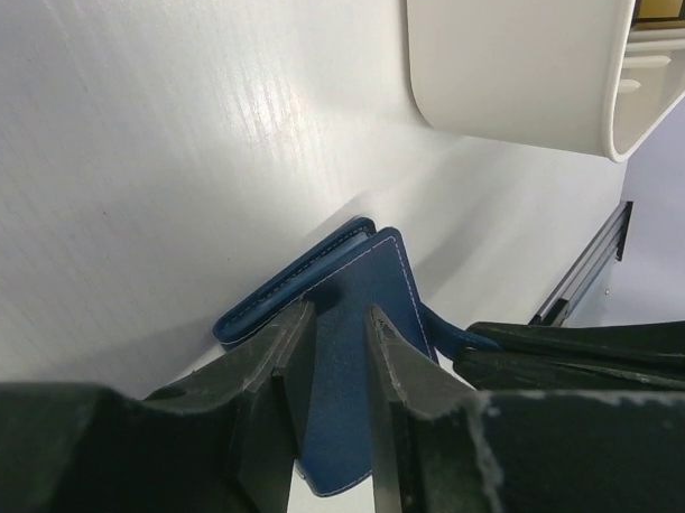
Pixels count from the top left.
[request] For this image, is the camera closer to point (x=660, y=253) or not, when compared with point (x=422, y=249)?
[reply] No.
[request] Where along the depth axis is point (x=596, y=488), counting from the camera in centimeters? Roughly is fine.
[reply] 3 cm.
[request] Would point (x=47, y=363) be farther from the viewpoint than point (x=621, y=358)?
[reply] No.
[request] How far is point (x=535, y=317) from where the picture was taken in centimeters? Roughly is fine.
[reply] 42 cm.
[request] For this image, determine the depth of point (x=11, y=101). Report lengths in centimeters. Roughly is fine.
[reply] 9 cm.
